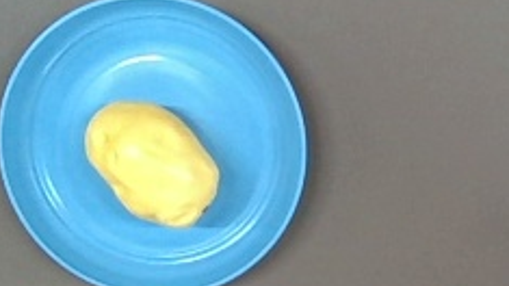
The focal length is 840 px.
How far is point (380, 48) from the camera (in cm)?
54.8
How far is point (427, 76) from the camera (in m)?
0.552
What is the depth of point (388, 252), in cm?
57.6
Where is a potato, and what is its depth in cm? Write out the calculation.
Location: (152, 159)
Endpoints: (106, 104), (198, 219)
Size in pixels = √((198 − 106)² + (219 − 104)²) = 147 px
Real size ≈ 9.1 cm
Depth = focal length × real size / size in pixels = 840 × 9.1 / 147 = 52.0 cm
